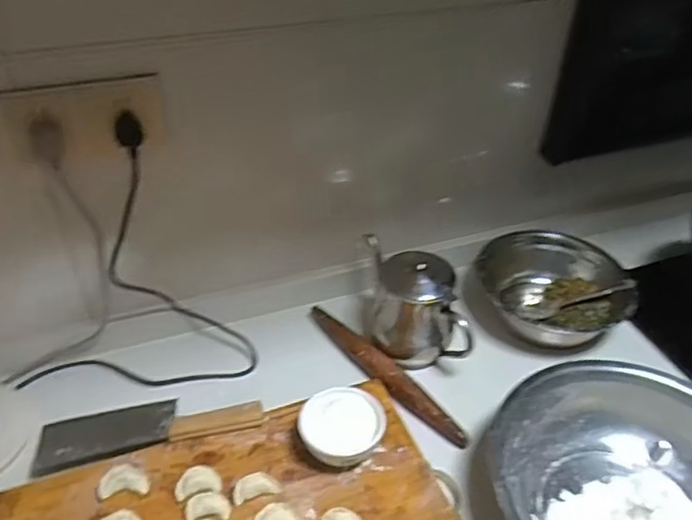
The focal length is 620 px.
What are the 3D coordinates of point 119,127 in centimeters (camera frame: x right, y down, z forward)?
(-26.5, -15.5, 73.0)

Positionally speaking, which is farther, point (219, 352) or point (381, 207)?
point (381, 207)

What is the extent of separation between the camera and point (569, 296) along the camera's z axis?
1.030 metres

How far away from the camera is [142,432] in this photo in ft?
2.532

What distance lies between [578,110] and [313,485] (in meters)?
1.075

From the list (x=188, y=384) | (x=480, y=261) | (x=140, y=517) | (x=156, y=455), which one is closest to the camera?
(x=140, y=517)

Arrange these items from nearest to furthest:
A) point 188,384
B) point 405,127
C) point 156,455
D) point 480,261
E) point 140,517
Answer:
point 140,517 → point 156,455 → point 188,384 → point 480,261 → point 405,127

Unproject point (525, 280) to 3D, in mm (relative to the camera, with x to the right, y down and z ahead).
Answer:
(293, 34, 1015)

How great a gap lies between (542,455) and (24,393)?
678 millimetres

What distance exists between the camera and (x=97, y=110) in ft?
2.338

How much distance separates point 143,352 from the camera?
896 millimetres

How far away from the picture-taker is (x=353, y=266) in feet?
3.362

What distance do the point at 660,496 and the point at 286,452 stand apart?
443 mm

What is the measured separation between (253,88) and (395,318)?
502 mm

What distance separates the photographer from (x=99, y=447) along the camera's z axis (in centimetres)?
74.9

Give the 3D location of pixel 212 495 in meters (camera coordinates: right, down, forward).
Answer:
(-0.149, 0.261, 0.693)

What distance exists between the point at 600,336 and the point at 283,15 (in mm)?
751

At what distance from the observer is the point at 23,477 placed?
0.754 metres

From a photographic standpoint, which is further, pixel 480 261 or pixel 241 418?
pixel 480 261

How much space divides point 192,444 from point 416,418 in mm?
285

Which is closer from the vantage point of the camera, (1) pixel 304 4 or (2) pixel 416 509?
(2) pixel 416 509

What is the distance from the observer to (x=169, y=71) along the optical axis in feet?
3.306

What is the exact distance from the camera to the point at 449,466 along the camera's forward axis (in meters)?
0.780
